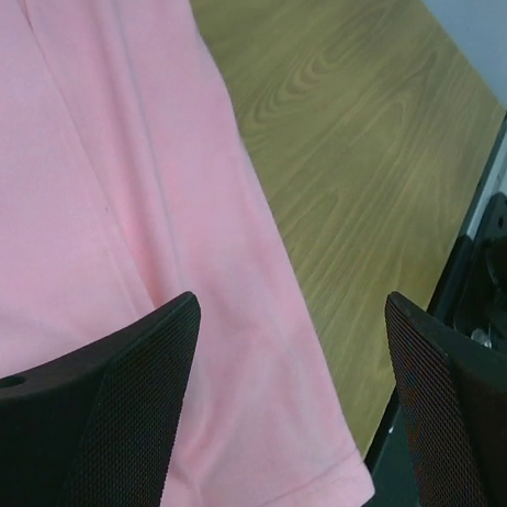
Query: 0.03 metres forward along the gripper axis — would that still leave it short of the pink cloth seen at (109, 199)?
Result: Yep
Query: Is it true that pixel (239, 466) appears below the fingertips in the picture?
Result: Yep
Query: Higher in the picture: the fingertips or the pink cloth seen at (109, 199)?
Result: The pink cloth seen at (109, 199)
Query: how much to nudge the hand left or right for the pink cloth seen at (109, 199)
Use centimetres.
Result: Left: 9 centimetres
